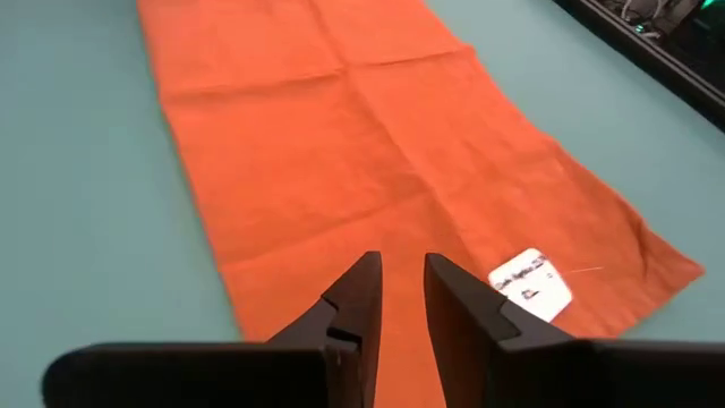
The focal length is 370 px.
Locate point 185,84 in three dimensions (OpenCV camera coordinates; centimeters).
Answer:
(-12.2, -8.1, 24.4)

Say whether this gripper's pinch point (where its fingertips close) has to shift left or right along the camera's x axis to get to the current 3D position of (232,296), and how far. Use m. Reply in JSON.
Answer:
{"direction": "left", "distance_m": 0.075}

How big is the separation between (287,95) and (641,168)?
276 millimetres

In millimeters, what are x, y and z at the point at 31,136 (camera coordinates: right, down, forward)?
(-193, -40, 208)

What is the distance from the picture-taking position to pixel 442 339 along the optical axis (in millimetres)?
83

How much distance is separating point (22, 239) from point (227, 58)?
0.542 ft

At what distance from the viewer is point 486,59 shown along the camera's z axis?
33.6cm

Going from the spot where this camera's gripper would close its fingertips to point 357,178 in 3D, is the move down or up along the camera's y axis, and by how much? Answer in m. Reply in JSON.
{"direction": "up", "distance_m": 0.035}

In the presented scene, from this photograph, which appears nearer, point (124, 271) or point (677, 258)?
point (124, 271)

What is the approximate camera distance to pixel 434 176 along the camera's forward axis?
240 millimetres

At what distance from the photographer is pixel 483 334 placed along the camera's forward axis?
0.203ft

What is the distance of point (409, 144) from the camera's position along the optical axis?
9.93 inches

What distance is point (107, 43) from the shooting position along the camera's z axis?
0.262 m

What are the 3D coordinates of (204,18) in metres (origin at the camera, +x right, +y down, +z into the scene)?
(-0.126, -0.144, 0.281)

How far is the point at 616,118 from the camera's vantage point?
0.321m

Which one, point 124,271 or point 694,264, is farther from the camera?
point 694,264

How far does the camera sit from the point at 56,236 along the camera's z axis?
17.9 centimetres

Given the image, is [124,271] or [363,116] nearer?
[124,271]

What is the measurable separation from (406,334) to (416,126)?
0.147 meters

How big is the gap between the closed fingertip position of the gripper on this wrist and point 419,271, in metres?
0.094

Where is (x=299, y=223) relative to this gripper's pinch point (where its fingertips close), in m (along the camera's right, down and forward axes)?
(-0.049, -0.009, 0.094)

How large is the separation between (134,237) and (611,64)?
444 mm

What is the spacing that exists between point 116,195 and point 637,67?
0.475m

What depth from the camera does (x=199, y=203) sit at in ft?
0.656
